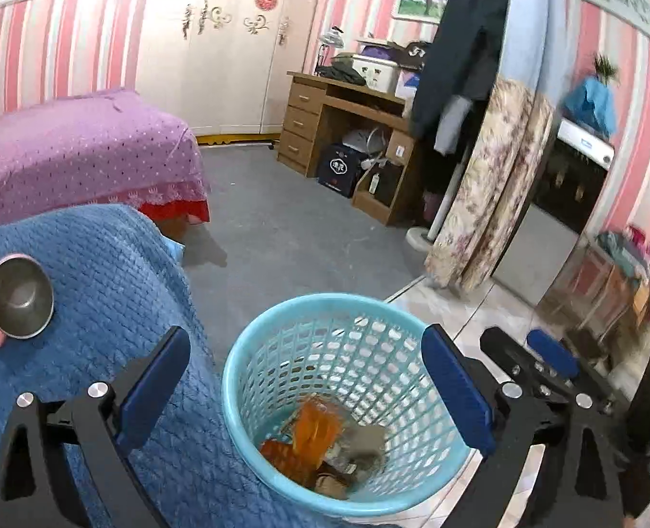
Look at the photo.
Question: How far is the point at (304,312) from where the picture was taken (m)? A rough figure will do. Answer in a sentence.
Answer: Relative to the camera, the point at (304,312) sits at a depth of 0.3 m.

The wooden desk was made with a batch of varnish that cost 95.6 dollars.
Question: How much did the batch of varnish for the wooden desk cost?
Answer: The batch of varnish cost 95.6 dollars.

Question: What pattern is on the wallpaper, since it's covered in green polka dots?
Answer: It has pink and white stripes, not green dots.

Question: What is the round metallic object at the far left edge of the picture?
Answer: A metal cup or bowl

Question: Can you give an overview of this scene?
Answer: This is a bedroom with striped walls, a bed under a purple cover, a wooden desk and a pale wardrobe. In the foreground, gripper jaws are spread on either side of a plastic basket with some items inside. A blue quilted cover fills the lower left, and a floral curtain hangs on the right.

